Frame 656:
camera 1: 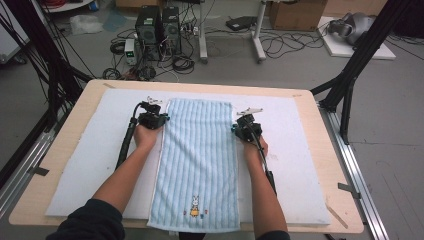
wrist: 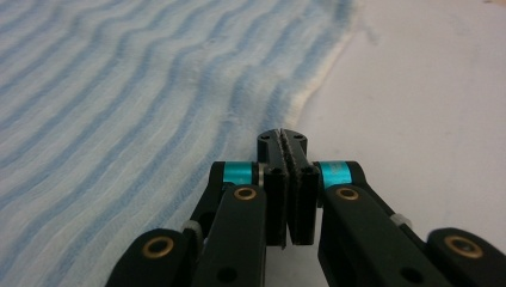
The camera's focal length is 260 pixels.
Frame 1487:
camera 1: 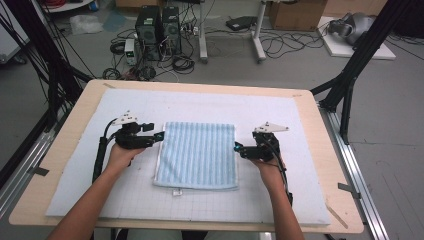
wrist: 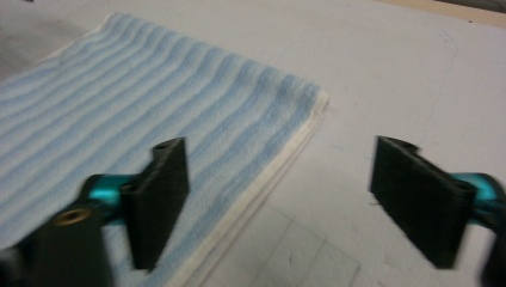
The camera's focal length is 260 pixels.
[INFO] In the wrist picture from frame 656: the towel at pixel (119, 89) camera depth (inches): 5.1
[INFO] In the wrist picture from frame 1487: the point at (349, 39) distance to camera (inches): 9.5
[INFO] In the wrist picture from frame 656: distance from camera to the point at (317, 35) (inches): 6.0
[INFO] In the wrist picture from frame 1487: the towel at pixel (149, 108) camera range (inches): 8.0
